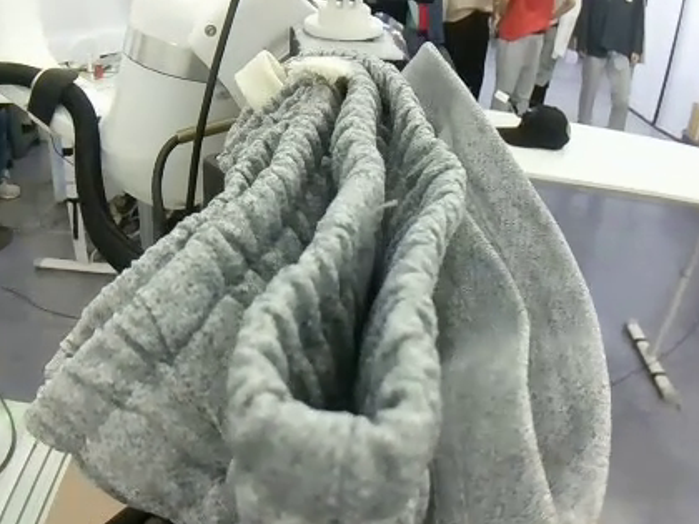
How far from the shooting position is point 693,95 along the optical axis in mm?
4923

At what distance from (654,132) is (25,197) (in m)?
5.314

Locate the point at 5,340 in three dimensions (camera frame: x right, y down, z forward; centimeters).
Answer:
(-132.5, 30.4, 206.0)

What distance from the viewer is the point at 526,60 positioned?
11.865 feet

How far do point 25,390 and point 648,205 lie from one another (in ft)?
11.984

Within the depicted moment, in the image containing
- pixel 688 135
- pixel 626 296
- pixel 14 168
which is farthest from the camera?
pixel 688 135

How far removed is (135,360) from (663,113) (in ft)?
20.745

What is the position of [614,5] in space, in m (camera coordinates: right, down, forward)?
(1.880, -1.795, 3.704)

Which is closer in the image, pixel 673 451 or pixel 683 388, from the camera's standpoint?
pixel 673 451

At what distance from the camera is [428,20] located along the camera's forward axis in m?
3.753

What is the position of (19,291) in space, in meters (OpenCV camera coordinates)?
(-1.417, 0.129, 2.326)

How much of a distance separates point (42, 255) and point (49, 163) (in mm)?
1121

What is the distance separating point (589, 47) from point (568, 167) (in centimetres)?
281.8

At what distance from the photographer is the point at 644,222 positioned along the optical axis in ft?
11.204

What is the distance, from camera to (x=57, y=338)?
211.0 centimetres

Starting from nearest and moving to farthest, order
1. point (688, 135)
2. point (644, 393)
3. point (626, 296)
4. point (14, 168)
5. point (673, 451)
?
point (673, 451) → point (644, 393) → point (626, 296) → point (14, 168) → point (688, 135)

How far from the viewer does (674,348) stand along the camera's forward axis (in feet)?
7.676

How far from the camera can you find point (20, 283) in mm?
2384

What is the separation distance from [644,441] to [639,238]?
65.49 inches

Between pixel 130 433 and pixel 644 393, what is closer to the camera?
pixel 130 433

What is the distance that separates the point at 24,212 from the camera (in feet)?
9.535

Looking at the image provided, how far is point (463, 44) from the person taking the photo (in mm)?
3784

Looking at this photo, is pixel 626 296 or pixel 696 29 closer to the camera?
pixel 626 296
